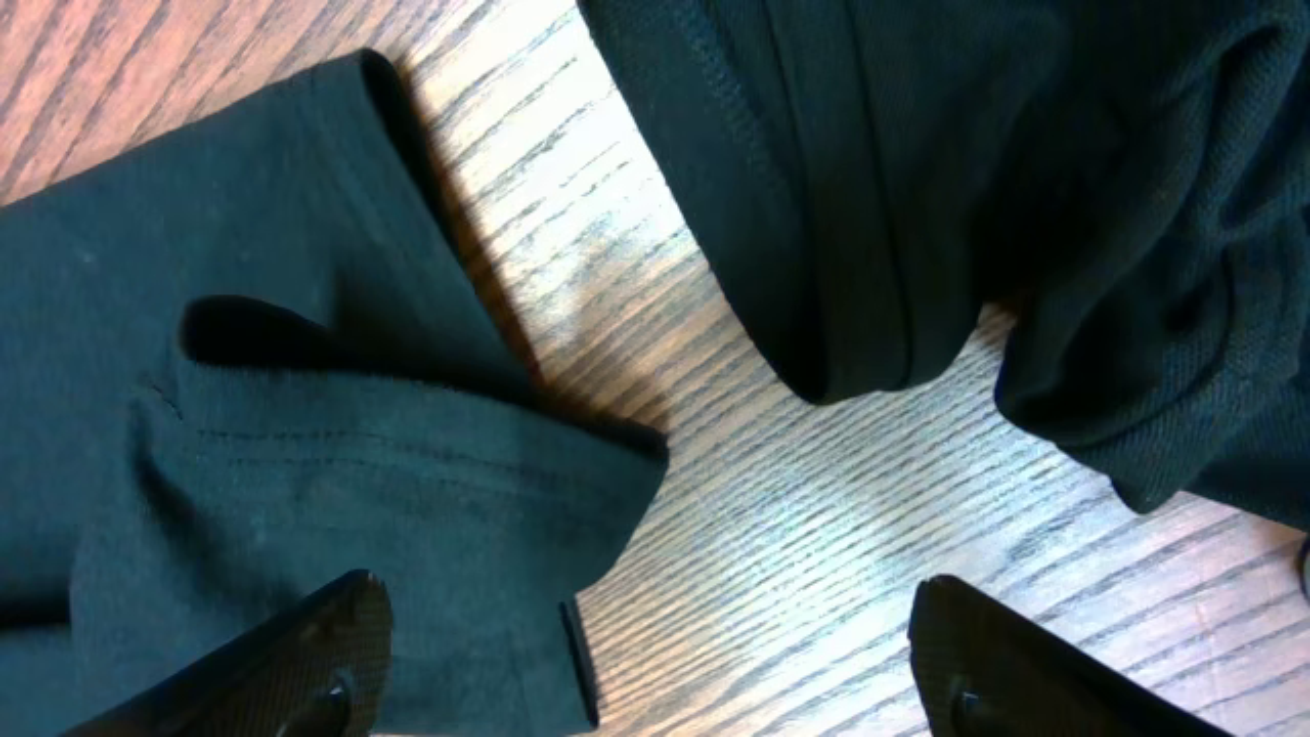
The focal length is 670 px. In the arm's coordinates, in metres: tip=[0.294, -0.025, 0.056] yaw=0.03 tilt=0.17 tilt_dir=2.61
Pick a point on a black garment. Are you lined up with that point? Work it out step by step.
Black garment: at (934, 156)
Spot straight below the gripper: (691, 423)
Offset right in the picture ≈ 0.045 m
Offset up in the picture ≈ 0.061 m
Picture right, in the arm's axes = (cos(yaw), sin(yaw)) = (cos(0.03), sin(0.03)) = (1.000, 0.030)
Picture up, in the arm's axes = (-sin(yaw), cos(yaw)) = (-0.030, 1.000)
Move = offset right * picture right + offset up * picture up = 0.045 * (1.000, 0.030) + 0.061 * (-0.030, 1.000) = (0.043, 0.062) m
New position = tip + move = (0.294, -0.025) + (0.043, 0.062) = (0.337, 0.037) m
Distance to move = sqrt(0.043^2 + 0.062^2) = 0.075 m
Lined up (within 0.02 m)? 0.075 >= 0.02, so no
